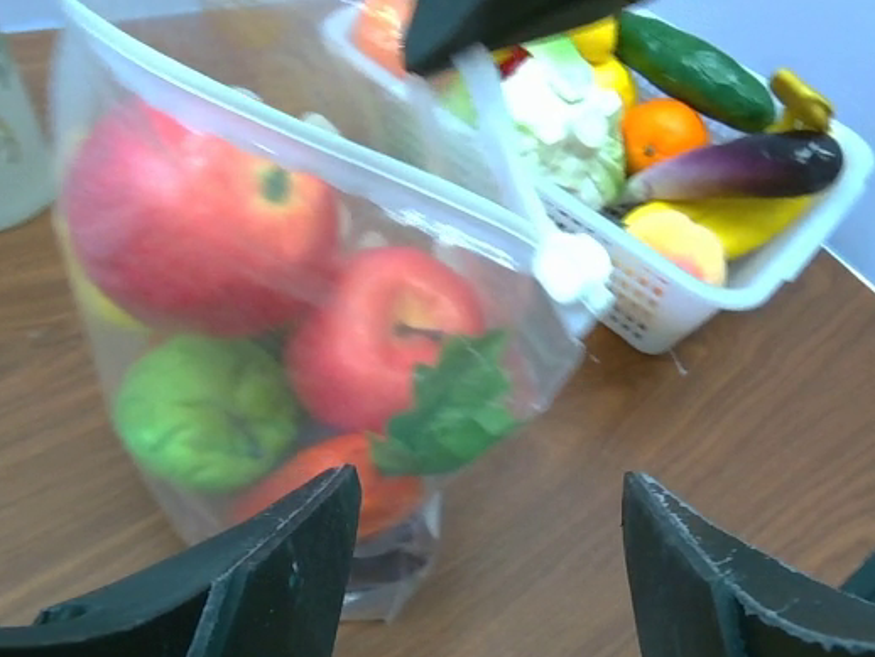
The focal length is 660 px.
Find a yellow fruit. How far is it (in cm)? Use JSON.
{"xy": [612, 76], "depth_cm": 52.1}
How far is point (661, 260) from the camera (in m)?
0.370
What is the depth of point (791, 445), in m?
0.446
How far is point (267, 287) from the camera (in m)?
0.194
